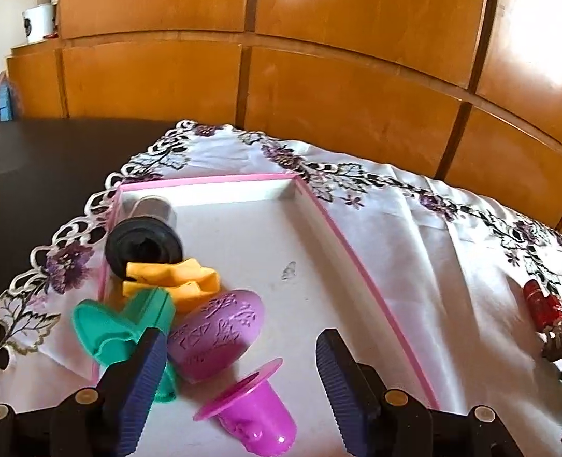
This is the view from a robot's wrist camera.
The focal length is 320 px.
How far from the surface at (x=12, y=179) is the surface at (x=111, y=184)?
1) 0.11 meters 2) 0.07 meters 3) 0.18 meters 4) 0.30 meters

3

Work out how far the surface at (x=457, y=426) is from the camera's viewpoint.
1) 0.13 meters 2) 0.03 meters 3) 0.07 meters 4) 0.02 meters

3

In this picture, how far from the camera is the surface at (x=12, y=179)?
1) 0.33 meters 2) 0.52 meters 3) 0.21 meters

1

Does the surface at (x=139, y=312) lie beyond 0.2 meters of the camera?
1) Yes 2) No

2

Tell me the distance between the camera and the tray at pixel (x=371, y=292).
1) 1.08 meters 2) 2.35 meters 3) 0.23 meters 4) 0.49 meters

3

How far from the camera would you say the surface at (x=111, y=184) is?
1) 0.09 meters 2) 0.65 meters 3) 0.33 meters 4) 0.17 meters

3

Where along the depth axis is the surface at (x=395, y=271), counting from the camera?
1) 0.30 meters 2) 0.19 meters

1

